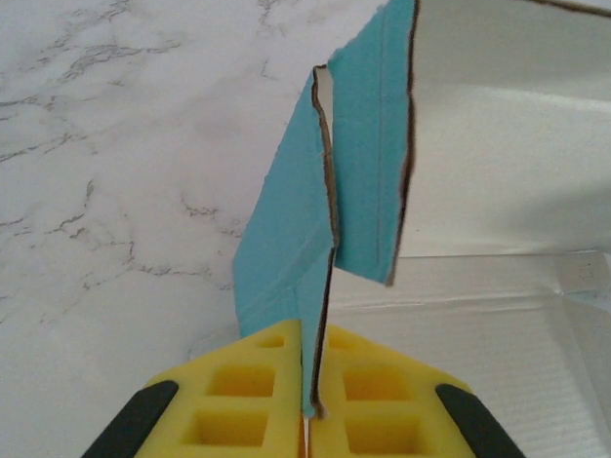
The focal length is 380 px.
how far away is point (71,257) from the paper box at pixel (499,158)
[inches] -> 7.1
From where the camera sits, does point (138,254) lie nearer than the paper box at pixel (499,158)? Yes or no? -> no
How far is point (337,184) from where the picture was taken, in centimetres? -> 7.8
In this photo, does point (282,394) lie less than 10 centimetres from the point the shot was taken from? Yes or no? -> yes
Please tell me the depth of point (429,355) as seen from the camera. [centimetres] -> 19.1
